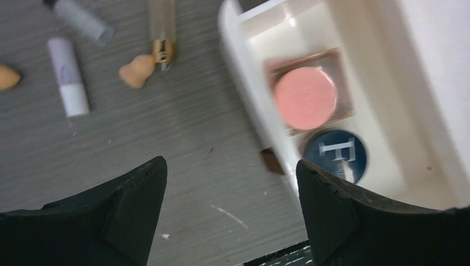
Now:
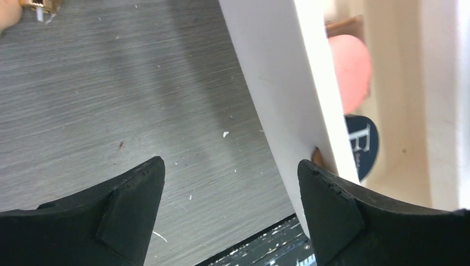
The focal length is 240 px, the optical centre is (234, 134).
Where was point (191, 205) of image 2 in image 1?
[267, 199]
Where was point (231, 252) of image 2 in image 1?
[304, 247]
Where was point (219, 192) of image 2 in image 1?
[290, 190]
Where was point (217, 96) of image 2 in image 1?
hidden
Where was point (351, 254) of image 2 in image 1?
on the gripper
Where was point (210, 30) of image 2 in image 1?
hidden
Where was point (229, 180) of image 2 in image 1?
hidden
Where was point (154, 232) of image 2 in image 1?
[237, 219]
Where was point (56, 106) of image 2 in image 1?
[172, 123]
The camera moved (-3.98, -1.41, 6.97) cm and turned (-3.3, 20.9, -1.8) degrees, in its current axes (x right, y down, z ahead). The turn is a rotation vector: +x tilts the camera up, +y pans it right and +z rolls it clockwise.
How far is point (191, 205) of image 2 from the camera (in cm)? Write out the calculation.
Match in image 1: (267, 199)
Lens distortion: small
Without the rotation = (267, 199) rotated by (3.3, -20.9, 1.8) degrees = (177, 185)
Disparity in y = 185 - 205 = -20 px
Pixels from centre = 185 - 134 = 51 px
Depth = (focal length × move down - pixels from centre × move ahead) / disparity = (240 × (-1.41) - 51 × 6.97) / (-20) = (-338.4 - 355.47) / (-20) = -693.87 / (-20) = 34.7 cm
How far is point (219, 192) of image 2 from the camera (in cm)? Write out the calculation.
Match in image 1: (290, 190)
Lens distortion: small
Without the rotation = (290, 190) rotated by (3.3, -20.9, 1.8) degrees = (200, 175)
Disparity in x = 200 - 219 = -19 px
Pixels from centre = 200 - 234 = -34 px
Depth = (focal length × move right - pixels from centre × move ahead) / disparity = (240 × (-3.98) - (-34) × 6.97) / (-19) = (-955.2 - (-236.98)) / (-19) = -718.22 / (-19) = 37.8 cm
